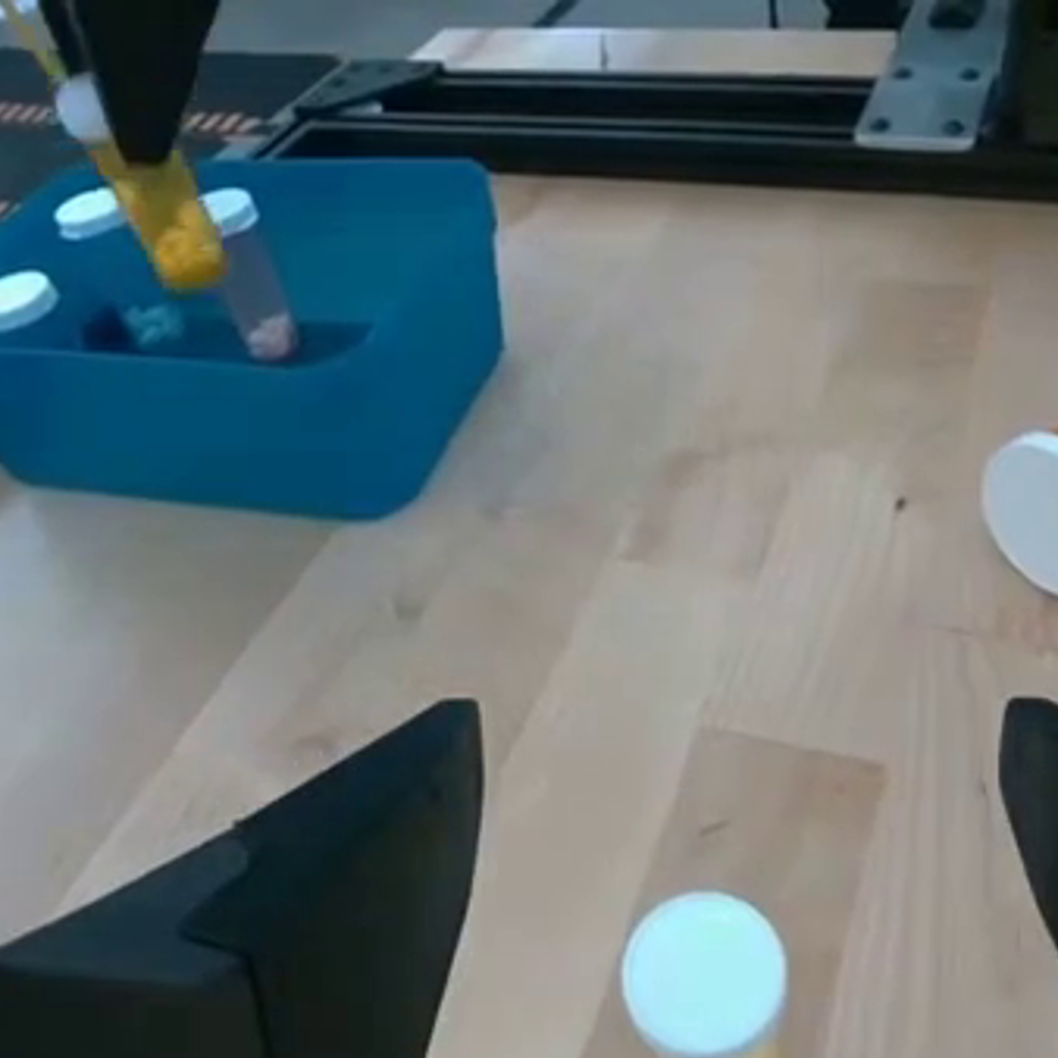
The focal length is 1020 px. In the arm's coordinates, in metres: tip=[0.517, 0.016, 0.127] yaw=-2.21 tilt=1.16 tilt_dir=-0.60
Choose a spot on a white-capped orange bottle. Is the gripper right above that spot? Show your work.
White-capped orange bottle: pixel (699, 1000)
Going straight down, the gripper lands at: (765, 1006)
Error right in the image ≈ -0.010 m
Error up in the image ≈ 0.001 m
Image right, in the arm's axes = (cos(yaw), sin(yaw)) = (cos(-2.21), sin(-2.21)) = (-0.597, -0.803)
Image up, in the arm's axes = (-sin(yaw), cos(yaw)) = (0.803, -0.597)
Move = error right · image right + error up · image up = -0.010 · (-0.597, -0.803) + 0.001 · (0.803, -0.597) = (0.007, 0.007) m
New position = tip + move = (0.517, 0.016) + (0.007, 0.007) = (0.524, 0.023) m
Distance to move = √(0.007² + 0.007²) = 0.010 m
Lined up (within 0.02 m)? 0.010 < 0.02, so yes
